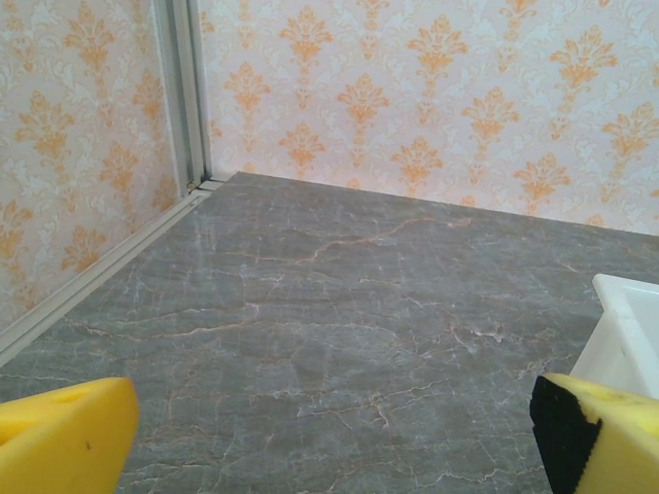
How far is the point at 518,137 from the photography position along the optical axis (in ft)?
1.453

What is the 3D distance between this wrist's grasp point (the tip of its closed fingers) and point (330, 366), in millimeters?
167

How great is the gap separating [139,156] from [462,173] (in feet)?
1.226

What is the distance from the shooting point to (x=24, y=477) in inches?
2.54

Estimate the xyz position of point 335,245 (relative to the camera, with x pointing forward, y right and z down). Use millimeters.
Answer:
(380, 10, -2)

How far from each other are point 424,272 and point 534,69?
0.248 meters

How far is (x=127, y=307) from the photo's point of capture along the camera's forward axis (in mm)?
293

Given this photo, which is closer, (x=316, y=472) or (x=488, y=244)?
(x=316, y=472)

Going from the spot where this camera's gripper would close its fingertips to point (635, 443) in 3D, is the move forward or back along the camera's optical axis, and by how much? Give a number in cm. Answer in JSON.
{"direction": "back", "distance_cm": 3.2}

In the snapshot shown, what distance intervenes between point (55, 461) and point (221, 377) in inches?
7.03

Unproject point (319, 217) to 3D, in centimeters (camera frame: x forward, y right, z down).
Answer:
(42.6, -0.5, -3.2)

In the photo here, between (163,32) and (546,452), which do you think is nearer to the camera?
(546,452)

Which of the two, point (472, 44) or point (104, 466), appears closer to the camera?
point (104, 466)

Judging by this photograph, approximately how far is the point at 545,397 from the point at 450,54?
41.9 cm

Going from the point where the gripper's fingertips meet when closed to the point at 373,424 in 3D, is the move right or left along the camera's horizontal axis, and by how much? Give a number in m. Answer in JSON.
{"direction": "right", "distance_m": 0.026}

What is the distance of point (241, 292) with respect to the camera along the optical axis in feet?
1.027

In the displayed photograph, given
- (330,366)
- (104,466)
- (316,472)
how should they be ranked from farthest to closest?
(330,366) → (316,472) → (104,466)

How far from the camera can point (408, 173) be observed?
49.3 cm

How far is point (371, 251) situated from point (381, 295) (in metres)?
0.065

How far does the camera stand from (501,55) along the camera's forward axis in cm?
41.1

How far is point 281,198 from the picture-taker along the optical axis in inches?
18.16

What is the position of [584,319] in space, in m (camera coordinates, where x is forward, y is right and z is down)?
(0.306, 0.198, 0.055)

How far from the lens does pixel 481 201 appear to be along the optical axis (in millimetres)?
485

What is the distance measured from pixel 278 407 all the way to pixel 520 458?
0.131 metres

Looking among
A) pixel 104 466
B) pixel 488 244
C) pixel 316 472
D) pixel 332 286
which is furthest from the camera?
pixel 488 244

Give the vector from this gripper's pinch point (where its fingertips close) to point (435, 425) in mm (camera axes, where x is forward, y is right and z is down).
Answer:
(129, 60, 64)

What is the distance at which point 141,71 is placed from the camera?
0.436 meters
